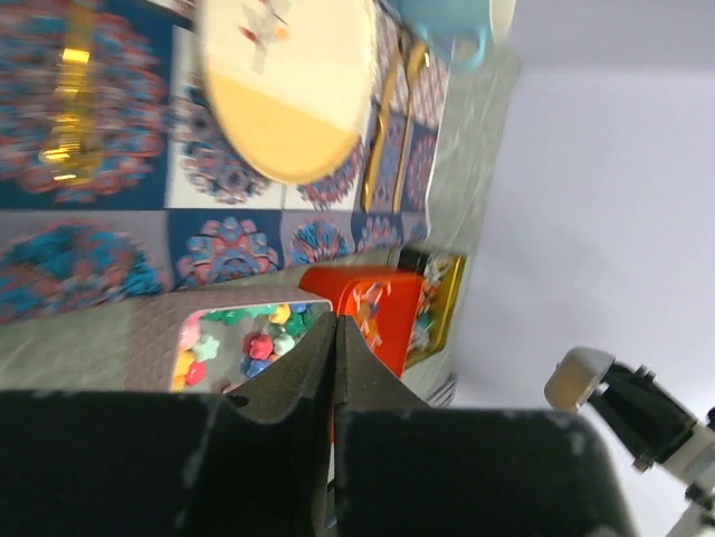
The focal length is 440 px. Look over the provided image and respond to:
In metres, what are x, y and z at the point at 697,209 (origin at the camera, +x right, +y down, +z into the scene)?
(0.617, -0.111, 0.780)

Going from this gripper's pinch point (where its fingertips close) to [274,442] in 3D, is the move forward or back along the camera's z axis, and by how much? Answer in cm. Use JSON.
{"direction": "back", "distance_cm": 10.5}

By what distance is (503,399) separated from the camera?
1.01 m

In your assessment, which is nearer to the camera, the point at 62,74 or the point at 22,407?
the point at 22,407

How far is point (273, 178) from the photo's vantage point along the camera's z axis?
0.36 metres

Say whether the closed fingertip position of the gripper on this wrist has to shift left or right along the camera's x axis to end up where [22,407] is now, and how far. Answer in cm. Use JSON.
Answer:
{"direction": "left", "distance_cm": 2.0}

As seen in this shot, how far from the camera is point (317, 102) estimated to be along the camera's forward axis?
38.5cm

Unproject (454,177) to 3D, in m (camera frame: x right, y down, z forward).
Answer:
(0.164, -0.156, 0.727)

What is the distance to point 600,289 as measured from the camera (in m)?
0.88

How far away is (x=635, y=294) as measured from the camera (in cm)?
84.8

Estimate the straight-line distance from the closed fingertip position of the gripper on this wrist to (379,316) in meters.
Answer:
0.45

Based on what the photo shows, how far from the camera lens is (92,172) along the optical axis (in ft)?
0.82

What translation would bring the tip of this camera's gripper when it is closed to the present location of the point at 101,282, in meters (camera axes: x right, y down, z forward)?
(-0.149, -0.011, 0.115)

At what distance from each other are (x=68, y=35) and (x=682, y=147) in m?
0.93

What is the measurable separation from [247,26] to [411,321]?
396mm

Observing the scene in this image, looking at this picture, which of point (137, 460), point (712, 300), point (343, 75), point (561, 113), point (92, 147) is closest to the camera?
point (137, 460)

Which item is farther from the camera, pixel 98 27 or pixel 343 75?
pixel 343 75

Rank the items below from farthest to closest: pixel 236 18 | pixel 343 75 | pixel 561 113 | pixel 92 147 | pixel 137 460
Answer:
pixel 561 113, pixel 343 75, pixel 236 18, pixel 92 147, pixel 137 460

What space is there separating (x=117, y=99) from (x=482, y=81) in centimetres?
63.3

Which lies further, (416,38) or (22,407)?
(416,38)

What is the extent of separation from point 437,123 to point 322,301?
0.35 metres

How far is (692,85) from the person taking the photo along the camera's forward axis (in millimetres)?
764

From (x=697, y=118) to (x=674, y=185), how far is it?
0.388ft

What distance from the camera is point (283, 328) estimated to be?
41.8 centimetres

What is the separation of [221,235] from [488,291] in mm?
780

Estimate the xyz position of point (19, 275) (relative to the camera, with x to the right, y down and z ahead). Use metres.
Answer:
(-0.178, 0.002, 0.229)

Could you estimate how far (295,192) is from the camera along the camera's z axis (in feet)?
1.32
